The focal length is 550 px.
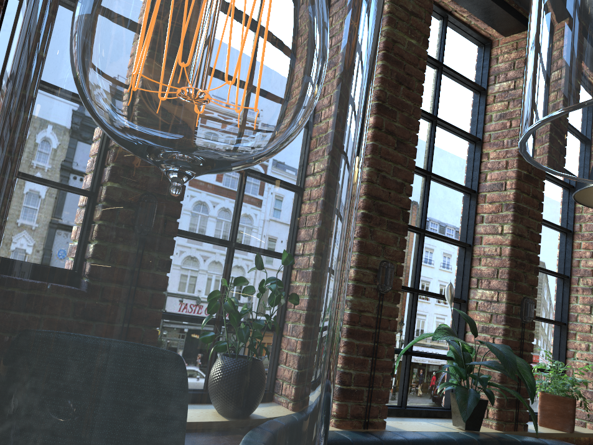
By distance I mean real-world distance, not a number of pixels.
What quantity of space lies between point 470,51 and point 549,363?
7.37ft

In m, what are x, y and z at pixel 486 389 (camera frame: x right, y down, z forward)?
(0.95, 0.84, 2.88)

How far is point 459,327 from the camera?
3.42 m

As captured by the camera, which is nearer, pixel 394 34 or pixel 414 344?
pixel 394 34

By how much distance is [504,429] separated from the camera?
3.18 meters

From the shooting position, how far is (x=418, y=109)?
2801 millimetres

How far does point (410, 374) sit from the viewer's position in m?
3.14

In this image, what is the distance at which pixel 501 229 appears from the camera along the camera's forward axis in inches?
132

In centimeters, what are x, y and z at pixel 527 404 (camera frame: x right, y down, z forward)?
(111, 88, 279)

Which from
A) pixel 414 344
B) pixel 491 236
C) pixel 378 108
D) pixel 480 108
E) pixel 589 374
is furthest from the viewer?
pixel 589 374

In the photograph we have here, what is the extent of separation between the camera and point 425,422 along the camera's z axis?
9.72 ft

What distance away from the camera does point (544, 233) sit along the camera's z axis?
411 centimetres

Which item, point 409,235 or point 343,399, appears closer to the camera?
point 343,399

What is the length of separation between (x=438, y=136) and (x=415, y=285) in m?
0.91

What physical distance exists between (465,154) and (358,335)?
161cm

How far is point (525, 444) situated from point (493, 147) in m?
1.70

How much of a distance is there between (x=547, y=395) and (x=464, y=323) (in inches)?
31.3

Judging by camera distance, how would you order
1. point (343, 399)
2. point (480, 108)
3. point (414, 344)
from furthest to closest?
point (480, 108) > point (414, 344) > point (343, 399)

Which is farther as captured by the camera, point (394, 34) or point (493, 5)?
point (493, 5)

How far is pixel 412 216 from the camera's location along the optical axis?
3200 millimetres

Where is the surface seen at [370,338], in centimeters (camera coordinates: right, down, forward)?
(33, 52, 253)

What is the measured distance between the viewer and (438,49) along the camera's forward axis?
341 cm

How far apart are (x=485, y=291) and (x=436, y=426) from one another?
2.84ft
